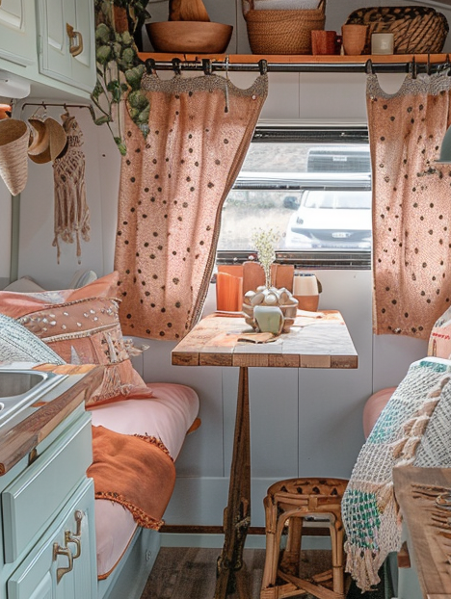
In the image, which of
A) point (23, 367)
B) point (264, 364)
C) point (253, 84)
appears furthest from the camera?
point (253, 84)

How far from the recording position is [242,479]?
3.89 metres

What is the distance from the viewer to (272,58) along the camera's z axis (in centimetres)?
412

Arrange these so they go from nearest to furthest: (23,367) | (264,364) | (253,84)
1. (23,367)
2. (264,364)
3. (253,84)

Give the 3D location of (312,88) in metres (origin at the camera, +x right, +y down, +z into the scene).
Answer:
(0.38, -0.92, 4.31)

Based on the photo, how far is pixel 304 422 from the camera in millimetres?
4470

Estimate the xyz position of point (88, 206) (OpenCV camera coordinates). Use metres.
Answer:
(-0.61, -0.41, 4.45)

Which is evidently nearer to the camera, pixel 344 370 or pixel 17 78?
pixel 17 78

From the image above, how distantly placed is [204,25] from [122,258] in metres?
1.05

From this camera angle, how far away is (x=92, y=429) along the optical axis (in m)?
3.54

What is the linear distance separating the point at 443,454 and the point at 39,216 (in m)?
2.48

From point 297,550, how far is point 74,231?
1727mm

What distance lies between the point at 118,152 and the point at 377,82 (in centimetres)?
119

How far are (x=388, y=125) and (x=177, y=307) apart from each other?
1218 mm

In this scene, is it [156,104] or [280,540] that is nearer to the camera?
[280,540]

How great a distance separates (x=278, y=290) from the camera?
392 centimetres

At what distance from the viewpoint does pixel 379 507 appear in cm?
290

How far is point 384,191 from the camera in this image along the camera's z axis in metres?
4.28

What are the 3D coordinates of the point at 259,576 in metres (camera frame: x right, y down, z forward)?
(0.14, 1.15, 3.95)

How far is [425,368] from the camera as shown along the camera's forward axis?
3019 mm

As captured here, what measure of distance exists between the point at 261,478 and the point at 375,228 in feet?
4.18

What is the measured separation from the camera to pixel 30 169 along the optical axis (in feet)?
14.7

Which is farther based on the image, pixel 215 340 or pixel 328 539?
pixel 328 539
